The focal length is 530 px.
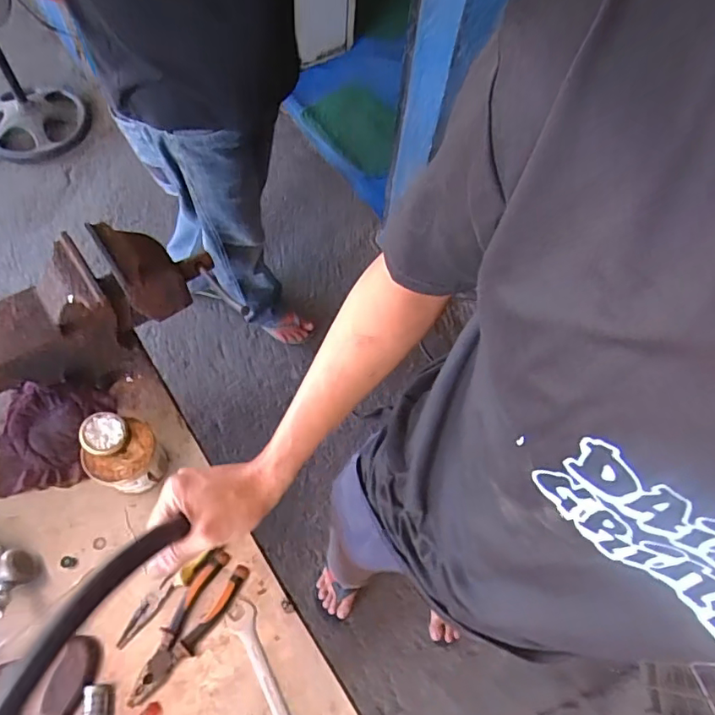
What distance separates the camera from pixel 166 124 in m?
0.920

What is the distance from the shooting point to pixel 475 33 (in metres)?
1.223

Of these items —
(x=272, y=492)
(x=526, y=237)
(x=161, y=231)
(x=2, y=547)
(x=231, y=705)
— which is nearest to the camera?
(x=526, y=237)

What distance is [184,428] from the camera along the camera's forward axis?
2.735ft

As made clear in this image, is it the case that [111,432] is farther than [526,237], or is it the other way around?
[111,432]

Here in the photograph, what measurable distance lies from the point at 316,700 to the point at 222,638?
142 mm

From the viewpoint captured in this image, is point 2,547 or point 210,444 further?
point 210,444

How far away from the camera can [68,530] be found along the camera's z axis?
0.740 meters

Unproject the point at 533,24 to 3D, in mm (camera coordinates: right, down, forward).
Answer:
(64, -122, 193)

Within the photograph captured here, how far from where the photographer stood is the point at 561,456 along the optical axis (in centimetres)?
28.4

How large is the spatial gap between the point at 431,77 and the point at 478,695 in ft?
5.202

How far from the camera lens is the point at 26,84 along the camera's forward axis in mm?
2315

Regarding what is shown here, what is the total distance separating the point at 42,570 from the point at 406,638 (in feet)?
3.426

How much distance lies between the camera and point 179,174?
1.035 metres

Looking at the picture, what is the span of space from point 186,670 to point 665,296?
0.708 metres

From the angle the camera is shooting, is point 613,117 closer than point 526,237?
Yes

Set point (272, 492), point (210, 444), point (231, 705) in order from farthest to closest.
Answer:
point (210, 444) > point (231, 705) > point (272, 492)

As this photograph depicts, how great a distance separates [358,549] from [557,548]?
0.384m

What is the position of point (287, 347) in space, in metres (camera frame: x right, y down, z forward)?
(-0.237, -0.033, 1.795)

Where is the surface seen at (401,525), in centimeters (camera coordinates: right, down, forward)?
(4.6, 17.6, 55.3)

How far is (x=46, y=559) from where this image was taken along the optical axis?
0.728 m

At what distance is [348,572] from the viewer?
3.136 ft

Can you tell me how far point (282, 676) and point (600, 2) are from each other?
74.2cm
